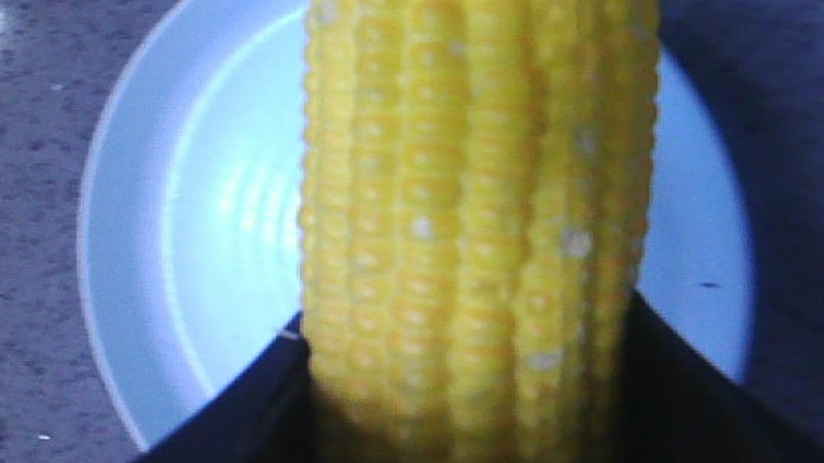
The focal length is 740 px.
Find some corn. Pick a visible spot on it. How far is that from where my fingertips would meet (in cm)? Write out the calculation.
Where the fingertips would meet: at (477, 358), depth ~ 11.7 cm
Corn: at (484, 12), depth ~ 8.1 cm
Ahead = object depth - fingertip depth = 8.1 - 11.7 = -3.6 cm
Right of the fingertips ~ 0.0 cm
Down from the fingertips ~ -4.8 cm
Total distance = sqrt(ahead**2 + right**2 + down**2) = sqrt((-3.6)**2 + 0.0**2 + (-4.8)**2) = 6.0 cm
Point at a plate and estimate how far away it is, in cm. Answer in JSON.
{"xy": [188, 197], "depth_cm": 22.6}
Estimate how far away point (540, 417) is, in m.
0.082
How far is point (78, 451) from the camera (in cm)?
23.3
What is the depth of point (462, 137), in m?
0.081
